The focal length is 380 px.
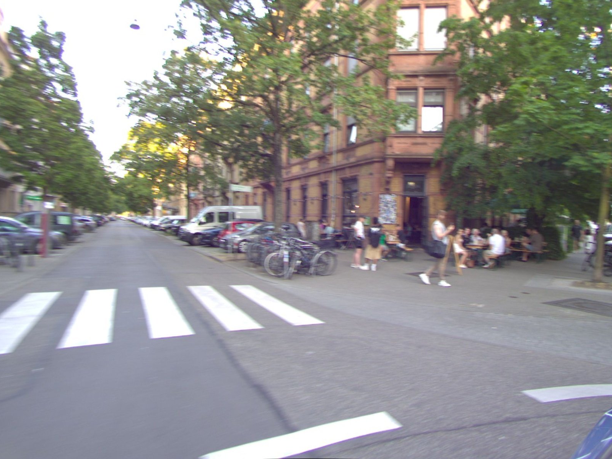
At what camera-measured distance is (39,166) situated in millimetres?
22715

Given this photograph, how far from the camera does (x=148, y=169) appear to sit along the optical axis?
34.9 metres

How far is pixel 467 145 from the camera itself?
46.7ft

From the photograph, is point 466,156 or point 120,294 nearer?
point 120,294

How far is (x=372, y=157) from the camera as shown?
1836 cm

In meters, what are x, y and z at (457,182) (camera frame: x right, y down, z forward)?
(6.77, -2.04, 16.82)

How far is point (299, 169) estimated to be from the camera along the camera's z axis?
2624 centimetres

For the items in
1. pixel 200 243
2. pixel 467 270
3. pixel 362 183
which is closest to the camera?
pixel 467 270

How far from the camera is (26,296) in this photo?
7050 millimetres

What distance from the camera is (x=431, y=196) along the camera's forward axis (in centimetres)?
1808

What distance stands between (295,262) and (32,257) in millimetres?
10070

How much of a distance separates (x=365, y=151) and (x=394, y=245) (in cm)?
567

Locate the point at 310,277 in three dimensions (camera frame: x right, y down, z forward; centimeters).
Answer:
(12, 125, 1028)

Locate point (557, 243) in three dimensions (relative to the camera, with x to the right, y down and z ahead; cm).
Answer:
(1068, 58, 1597)

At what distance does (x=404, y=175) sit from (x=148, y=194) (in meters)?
57.9

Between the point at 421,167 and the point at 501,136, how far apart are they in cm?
429

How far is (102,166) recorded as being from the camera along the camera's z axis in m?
67.3

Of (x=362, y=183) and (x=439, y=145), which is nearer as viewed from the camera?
(x=439, y=145)

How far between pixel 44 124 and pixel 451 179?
21.6 meters

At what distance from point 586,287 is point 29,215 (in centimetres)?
2471

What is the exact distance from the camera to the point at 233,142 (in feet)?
52.9

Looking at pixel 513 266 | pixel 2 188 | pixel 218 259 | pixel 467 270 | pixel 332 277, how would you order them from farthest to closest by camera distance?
pixel 2 188
pixel 218 259
pixel 513 266
pixel 467 270
pixel 332 277

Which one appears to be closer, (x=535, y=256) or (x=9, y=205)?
(x=535, y=256)
